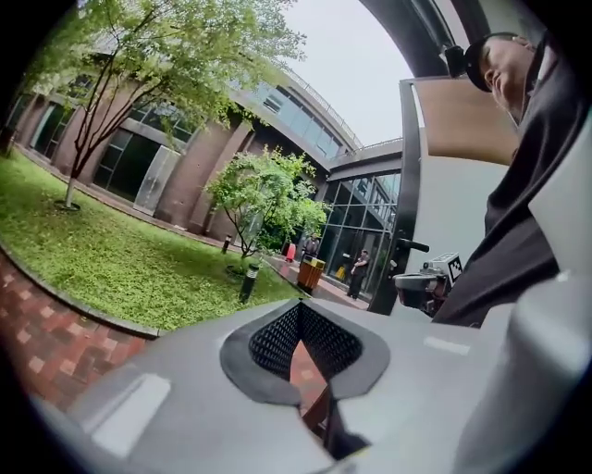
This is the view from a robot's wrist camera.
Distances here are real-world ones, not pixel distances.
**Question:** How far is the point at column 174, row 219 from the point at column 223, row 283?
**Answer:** Roughly 4.4 meters

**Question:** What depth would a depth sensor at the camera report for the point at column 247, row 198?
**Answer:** Roughly 2.3 meters

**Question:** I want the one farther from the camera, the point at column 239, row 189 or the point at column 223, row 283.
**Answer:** The point at column 239, row 189

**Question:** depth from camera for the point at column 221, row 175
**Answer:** Roughly 2.3 meters

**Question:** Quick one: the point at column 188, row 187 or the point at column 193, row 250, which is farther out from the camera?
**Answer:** The point at column 188, row 187

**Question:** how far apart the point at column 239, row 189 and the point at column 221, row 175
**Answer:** Roughly 0.5 meters

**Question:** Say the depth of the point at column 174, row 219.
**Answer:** Roughly 4.3 meters

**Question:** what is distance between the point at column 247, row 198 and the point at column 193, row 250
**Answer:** Roughly 1.9 meters

